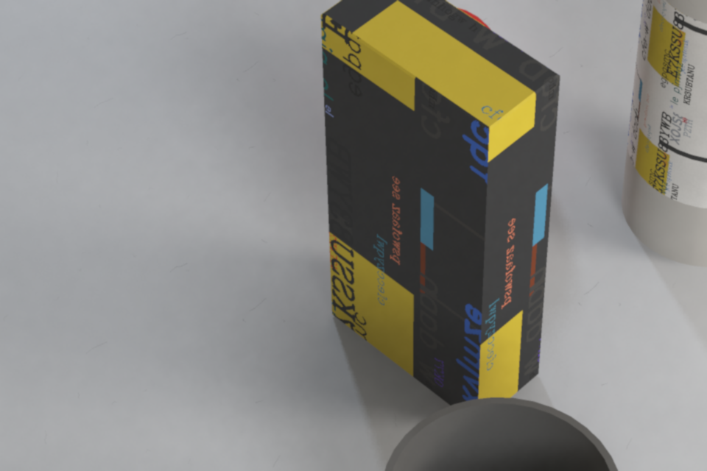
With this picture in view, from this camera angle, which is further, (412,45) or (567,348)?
(567,348)

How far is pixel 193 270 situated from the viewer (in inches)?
41.51

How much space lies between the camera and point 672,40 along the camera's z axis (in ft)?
3.146

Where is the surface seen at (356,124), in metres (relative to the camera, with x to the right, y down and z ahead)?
(0.001, -0.044, 0.923)

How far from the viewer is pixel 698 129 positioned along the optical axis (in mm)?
985

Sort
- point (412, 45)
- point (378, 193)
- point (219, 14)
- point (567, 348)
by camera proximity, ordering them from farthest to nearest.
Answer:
1. point (219, 14)
2. point (567, 348)
3. point (378, 193)
4. point (412, 45)

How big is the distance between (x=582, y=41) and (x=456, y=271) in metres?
0.252

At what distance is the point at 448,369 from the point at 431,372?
0.015m

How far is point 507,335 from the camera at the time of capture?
38.01 inches

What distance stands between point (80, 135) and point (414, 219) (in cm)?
24.1

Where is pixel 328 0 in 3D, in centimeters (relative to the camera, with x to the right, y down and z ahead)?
(-1.2, -11.9, 116.8)

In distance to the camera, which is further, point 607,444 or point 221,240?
point 221,240

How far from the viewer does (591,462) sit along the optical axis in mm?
894

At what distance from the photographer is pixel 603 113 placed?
1.114 m

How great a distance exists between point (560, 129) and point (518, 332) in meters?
0.166

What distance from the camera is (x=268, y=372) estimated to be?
1016 mm

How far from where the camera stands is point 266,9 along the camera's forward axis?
1165 millimetres

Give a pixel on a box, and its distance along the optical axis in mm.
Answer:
[438, 192], 906 mm
